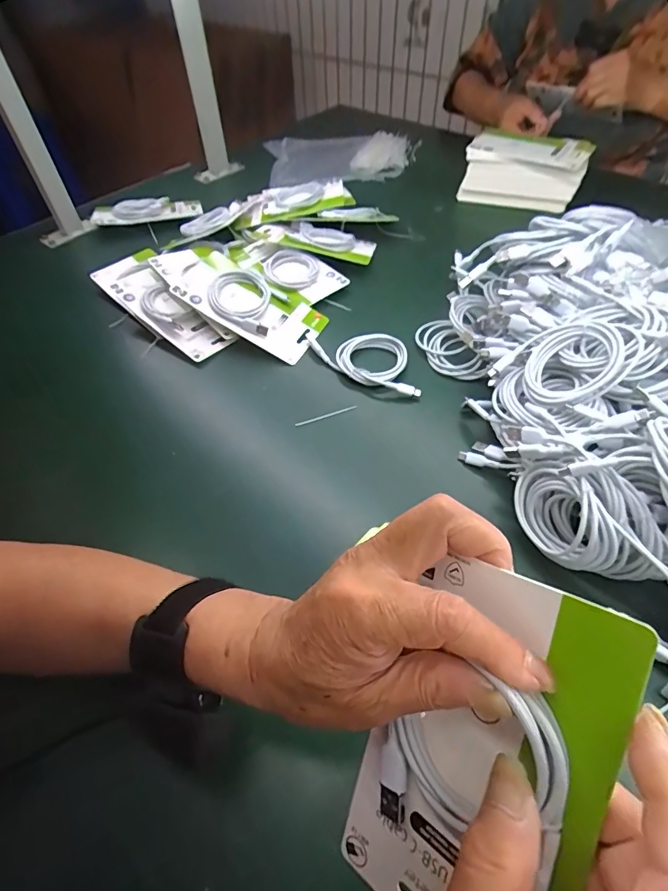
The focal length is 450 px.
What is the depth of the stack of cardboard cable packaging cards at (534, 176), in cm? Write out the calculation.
Edges: (465, 158), (586, 173)
Real span ~ 20.4 cm
Span in the image = sqrt((586 - 465)**2 + (173 - 158)**2) = 122 px
Distance = focal length * real span / span in the image = 450 * 20.4 / 122 = 75.2 cm
